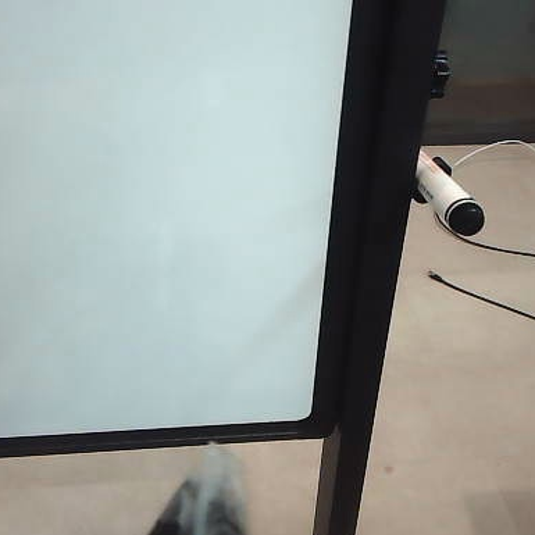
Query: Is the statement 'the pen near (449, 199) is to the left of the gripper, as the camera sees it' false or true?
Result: false
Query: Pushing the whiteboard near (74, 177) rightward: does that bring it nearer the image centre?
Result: yes
